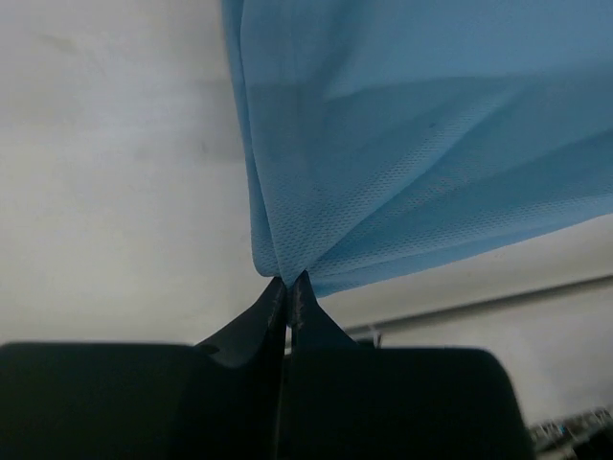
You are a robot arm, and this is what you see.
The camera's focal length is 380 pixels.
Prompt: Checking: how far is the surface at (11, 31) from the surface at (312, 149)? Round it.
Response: approximately 0.12 m

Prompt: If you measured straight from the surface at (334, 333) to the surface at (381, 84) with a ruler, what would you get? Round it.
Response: approximately 0.13 m

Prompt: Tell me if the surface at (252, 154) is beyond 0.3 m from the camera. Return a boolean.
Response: false

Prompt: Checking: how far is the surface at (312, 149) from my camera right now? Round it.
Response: approximately 0.18 m

